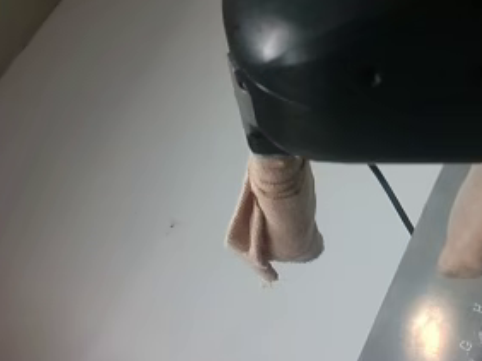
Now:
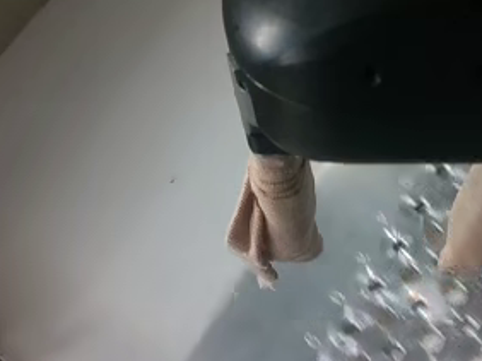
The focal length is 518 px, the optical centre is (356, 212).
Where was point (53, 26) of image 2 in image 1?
[36, 69]
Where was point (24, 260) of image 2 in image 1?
[29, 315]
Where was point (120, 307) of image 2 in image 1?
[131, 358]
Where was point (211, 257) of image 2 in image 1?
[219, 303]
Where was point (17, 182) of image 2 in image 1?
[14, 234]
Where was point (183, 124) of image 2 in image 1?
[179, 167]
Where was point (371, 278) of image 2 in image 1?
out of view
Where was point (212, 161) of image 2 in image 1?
[212, 205]
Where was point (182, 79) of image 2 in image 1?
[173, 121]
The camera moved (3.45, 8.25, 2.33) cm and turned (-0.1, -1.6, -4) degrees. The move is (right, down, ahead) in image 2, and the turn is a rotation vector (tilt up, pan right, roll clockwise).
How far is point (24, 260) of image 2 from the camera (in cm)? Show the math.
Match in image 1: (29, 315)
Lens distortion: small
Without the rotation = (29, 315) rotated by (0.1, 1.6, 4) degrees = (43, 290)
Parallax in y = 290 - 260 = 30 px
Pixels from centre = 290 - 212 = 78 px
Depth = (focal length * move down - pixels from centre * move ahead) / parallax = (518 * 8.25 - 78 * 2.33) / 30 = (4273.5 - 181.74) / 30 = 4091.76 / 30 = 136.4 cm
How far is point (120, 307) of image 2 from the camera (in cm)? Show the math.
Match in image 1: (131, 358)
Lens distortion: small
Without the rotation = (131, 358) rotated by (0.1, 1.6, 4) degrees = (139, 340)
Parallax in y = 340 - 307 = 33 px
Pixels from centre = 340 - 212 = 128 px
Depth = (focal length * move down - pixels from centre * move ahead) / parallax = (518 * 8.25 - 128 * 2.33) / 33 = (4273.5 - 298.24) / 33 = 3975.26 / 33 = 120.5 cm
